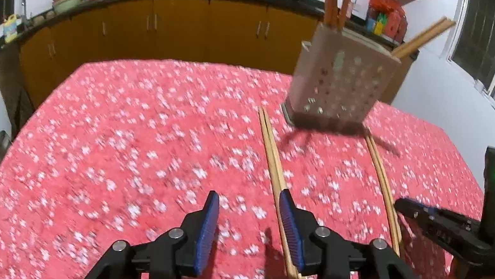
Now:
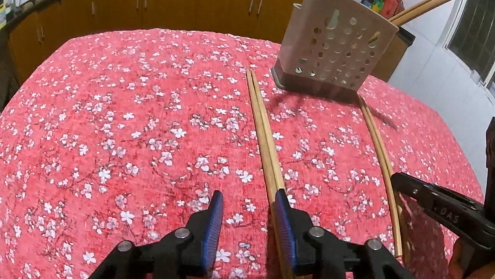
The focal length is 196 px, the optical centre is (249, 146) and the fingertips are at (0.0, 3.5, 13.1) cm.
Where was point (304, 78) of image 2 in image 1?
[312, 116]
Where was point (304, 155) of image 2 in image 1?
[312, 191]
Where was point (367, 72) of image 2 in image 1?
[371, 104]
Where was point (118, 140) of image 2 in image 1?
[144, 178]
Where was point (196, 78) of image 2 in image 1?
[212, 117]
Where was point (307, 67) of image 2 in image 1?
[315, 105]
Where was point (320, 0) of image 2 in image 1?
[327, 44]
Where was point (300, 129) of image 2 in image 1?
[308, 166]
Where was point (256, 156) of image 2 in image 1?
[269, 194]
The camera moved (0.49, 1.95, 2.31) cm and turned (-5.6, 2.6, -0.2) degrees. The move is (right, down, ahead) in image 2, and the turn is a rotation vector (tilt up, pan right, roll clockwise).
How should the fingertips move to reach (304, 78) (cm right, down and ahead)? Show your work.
Match in image 1: (312, 116)
Lens distortion: too large to triangulate
Depth by eye ≈ 23.7 cm
Right of the camera ≈ 7.1 cm
Down from the camera ≈ -8.7 cm
Offset = (right, down, depth) - fingertips = (7.1, -8.7, 23.7) - (0.0, 3.5, 13.1) = (7.1, -12.2, 10.6) cm
Between the fingers? no
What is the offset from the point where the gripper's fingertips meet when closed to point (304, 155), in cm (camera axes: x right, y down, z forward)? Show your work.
Match in image 1: (312, 191)
Lens distortion: too large to triangulate
Depth by eye ≈ 18.0 cm
Right of the camera ≈ 5.2 cm
Down from the camera ≈ 0.9 cm
Offset = (right, down, depth) - fingertips = (5.2, 0.9, 18.0) - (0.0, 3.5, 13.1) = (5.2, -2.6, 4.9) cm
Between the fingers? no
